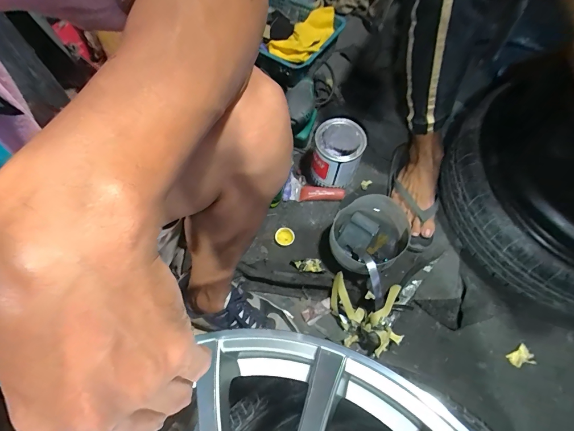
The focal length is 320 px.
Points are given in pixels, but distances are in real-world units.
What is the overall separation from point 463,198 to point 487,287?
0.203 metres

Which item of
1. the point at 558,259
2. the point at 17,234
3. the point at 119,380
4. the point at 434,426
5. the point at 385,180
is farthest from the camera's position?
the point at 385,180

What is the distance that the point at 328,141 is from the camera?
0.741 metres

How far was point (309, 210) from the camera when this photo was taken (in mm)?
733

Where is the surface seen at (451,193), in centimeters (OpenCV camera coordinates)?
(35.1, -4.6, 67.5)

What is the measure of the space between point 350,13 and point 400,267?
856 mm

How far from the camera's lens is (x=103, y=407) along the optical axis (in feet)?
0.424

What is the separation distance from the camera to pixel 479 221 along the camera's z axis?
59.9cm

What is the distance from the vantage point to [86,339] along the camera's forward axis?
0.116 metres

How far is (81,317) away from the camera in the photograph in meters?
0.111

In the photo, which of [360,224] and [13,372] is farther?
[360,224]

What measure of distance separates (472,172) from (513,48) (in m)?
0.607

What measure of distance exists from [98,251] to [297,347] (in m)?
0.232

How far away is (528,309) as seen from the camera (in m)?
0.647

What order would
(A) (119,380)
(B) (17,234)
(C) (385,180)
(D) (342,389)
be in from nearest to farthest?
(B) (17,234) → (A) (119,380) → (D) (342,389) → (C) (385,180)

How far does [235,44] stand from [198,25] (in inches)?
0.85

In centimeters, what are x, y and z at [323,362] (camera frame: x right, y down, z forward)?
(3.3, 13.3, 28.6)

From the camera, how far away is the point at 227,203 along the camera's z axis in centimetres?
29.6

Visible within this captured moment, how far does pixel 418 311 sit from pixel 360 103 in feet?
2.160

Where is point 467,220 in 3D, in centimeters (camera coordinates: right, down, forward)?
(35.9, 0.9, 63.2)

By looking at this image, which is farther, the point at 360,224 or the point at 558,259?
the point at 360,224

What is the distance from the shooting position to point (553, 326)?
2.003ft
